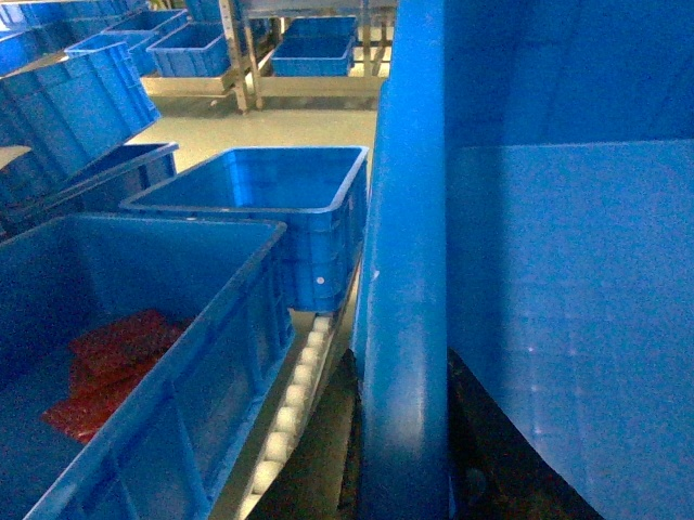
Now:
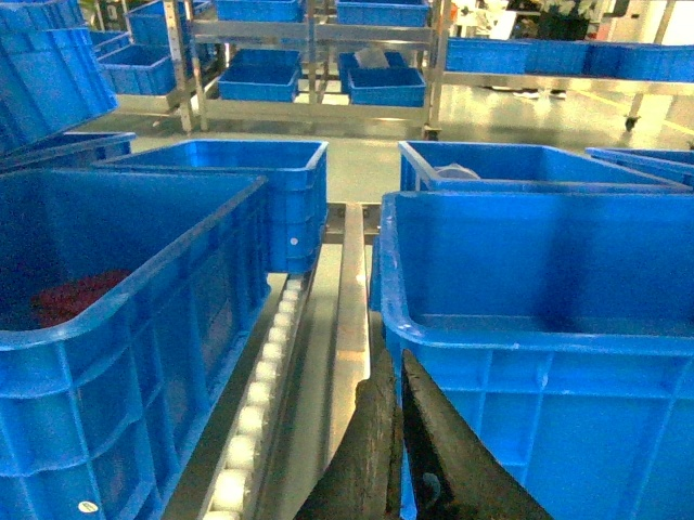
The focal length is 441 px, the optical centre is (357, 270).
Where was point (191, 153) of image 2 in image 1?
[230, 162]
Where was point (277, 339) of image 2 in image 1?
[293, 401]
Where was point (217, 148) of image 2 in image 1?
[256, 157]
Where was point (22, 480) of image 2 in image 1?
out of view
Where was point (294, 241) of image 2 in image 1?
[320, 280]
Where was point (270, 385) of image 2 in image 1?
[280, 464]
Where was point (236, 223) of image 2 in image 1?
[244, 297]
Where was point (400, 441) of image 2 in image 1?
on the gripper
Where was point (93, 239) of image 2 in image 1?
[125, 280]
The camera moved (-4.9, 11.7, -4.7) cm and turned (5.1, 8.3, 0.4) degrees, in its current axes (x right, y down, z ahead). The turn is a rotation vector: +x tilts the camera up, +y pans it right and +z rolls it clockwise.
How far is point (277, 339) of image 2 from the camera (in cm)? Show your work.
Same point in image 1: (293, 401)
Lens distortion: small
Without the rotation = (293, 401) rotated by (-5.1, -8.3, -0.4) degrees = (224, 451)
Shift in y = 451 − 339 = 112 px
Pixels from centre = 451 − 270 = 181 px
Depth = (focal length × move down − pixels from centre × move ahead) ÷ shift = (441 × 11.7 − 181 × (-4.7)) ÷ 112 = (5159.7 − (-850.7)) ÷ 112 = 6010.4 ÷ 112 = 53.7 cm
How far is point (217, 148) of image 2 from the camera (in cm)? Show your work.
Same point in image 1: (256, 157)
Lens distortion: small
Without the rotation = (256, 157) rotated by (-5.1, -8.3, -0.4) degrees = (188, 195)
Shift in y = 195 − 148 = 47 px
Pixels from centre = 195 − 270 = -75 px
Depth = (focal length × move down − pixels from centre × move ahead) ÷ shift = (441 × 11.7 − (-75) × (-4.7)) ÷ 47 = (5159.7 − 352.5) ÷ 47 = 4807.2 ÷ 47 = 102.3 cm
